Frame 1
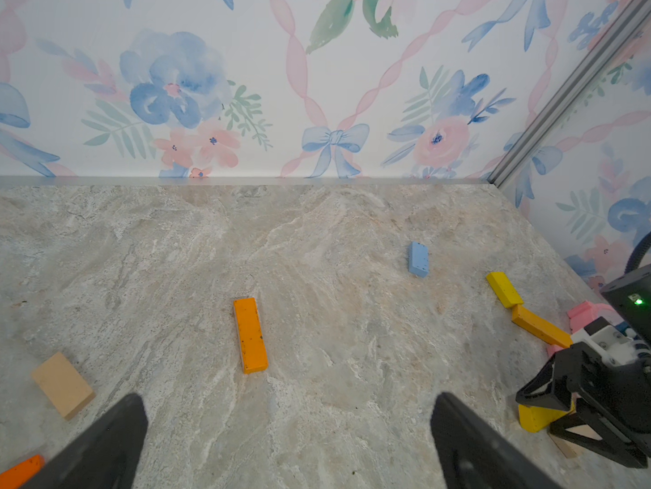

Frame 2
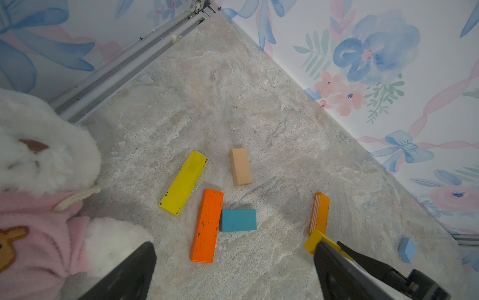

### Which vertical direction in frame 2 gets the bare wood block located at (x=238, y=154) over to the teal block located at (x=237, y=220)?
down

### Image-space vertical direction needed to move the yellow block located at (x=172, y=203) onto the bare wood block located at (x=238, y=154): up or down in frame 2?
up

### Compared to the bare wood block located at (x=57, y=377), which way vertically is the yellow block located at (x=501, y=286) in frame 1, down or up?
up

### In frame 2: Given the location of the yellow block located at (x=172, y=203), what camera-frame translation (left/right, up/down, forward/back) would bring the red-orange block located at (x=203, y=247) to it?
4.2 cm to the left, then 5.5 cm up, then 0.1 cm back

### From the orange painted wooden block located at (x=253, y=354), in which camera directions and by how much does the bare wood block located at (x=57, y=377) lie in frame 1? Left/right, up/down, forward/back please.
19.1 cm to the left, then 0.1 cm down, then 5.3 cm back

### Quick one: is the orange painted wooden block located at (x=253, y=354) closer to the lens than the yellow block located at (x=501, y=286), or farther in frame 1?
closer

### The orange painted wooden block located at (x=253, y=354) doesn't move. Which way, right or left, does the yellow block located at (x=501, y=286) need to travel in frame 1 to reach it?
left

